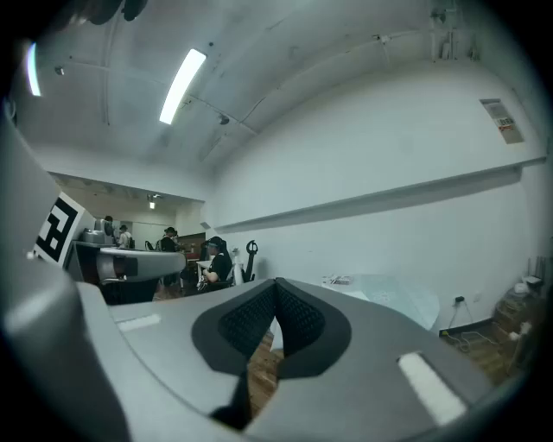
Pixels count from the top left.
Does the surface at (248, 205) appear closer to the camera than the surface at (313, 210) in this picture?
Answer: No
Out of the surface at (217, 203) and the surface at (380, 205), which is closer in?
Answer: The surface at (380, 205) is closer.
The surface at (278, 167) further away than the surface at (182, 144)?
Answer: No
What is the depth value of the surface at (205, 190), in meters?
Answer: 2.8 m or so.
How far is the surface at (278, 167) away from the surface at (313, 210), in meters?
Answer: About 0.7 m.
